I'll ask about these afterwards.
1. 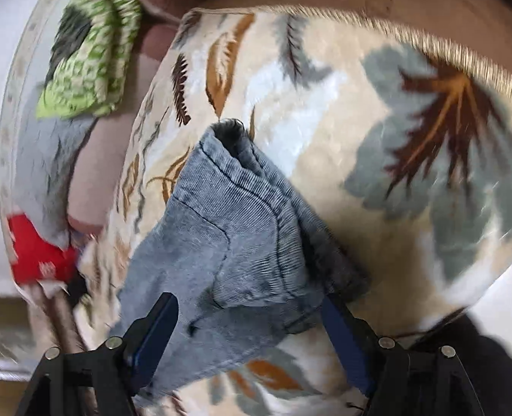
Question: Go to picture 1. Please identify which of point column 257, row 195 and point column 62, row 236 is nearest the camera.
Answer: Point column 257, row 195.

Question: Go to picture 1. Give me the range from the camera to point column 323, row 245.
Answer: 13.8 cm.

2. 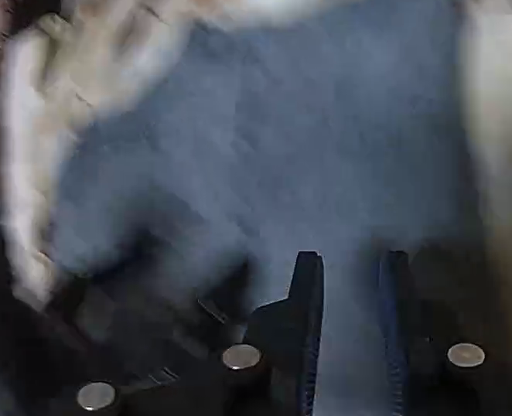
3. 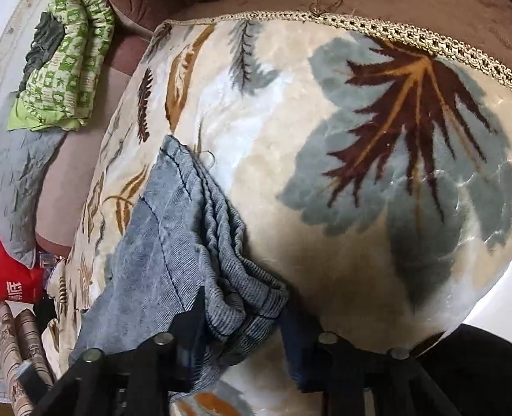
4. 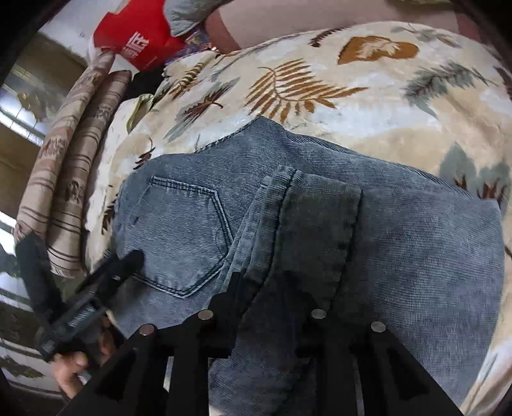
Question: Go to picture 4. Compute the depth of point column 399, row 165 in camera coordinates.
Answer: 10.4 cm.

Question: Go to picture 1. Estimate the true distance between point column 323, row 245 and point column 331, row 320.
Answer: 5.2 cm.

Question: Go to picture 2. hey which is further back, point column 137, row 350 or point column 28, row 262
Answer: Point column 28, row 262.

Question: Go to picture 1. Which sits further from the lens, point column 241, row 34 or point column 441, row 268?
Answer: Point column 241, row 34.

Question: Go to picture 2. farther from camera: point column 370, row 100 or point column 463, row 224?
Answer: Point column 370, row 100.

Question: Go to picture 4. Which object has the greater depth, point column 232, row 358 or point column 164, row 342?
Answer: Point column 232, row 358.

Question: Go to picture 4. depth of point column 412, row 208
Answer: 9.1 cm.

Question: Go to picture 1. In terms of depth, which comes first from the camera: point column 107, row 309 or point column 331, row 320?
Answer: Point column 331, row 320.

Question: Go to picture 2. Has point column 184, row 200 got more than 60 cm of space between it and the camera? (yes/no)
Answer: No.

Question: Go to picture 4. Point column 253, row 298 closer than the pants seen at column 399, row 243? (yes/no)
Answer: No.

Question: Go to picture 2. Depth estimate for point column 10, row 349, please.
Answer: 16.2 cm.

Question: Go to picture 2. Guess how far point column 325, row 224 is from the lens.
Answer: 19.0 cm.

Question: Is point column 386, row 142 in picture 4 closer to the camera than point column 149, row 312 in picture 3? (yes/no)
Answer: Yes.

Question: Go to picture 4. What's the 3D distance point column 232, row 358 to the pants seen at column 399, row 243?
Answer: 12.2 cm.

